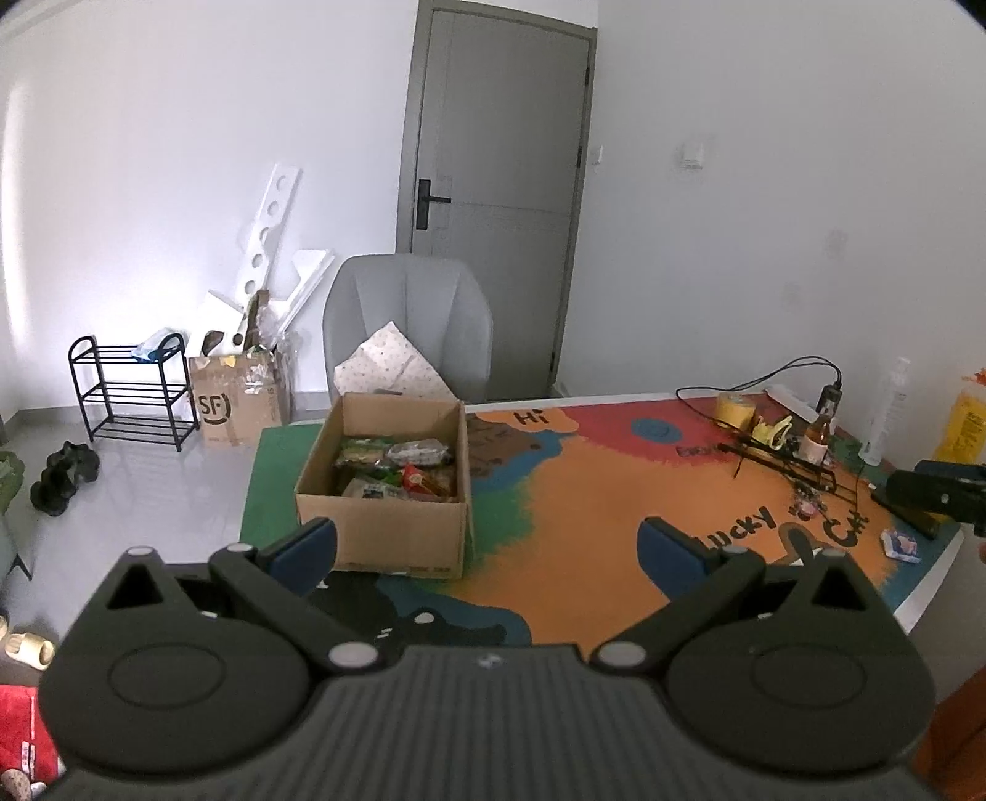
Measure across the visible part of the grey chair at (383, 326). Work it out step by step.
Actual size ≈ 45.9 cm
Edges: (322, 325), (493, 329)
Size in the image = √((493 − 322)² + (329 − 325)²) = 171 px
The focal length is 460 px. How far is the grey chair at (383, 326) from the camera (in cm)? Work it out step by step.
Distance = focal length × actual size / size in the image = 460 × 45.9 / 171 = 123.5 cm
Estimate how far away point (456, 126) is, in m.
1.760
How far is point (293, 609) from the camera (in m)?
0.069
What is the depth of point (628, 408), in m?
0.831
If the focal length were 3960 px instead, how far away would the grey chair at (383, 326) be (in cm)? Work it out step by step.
Distance = focal length × actual size / size in the image = 3960 × 45.9 / 171 = 1062.9 cm
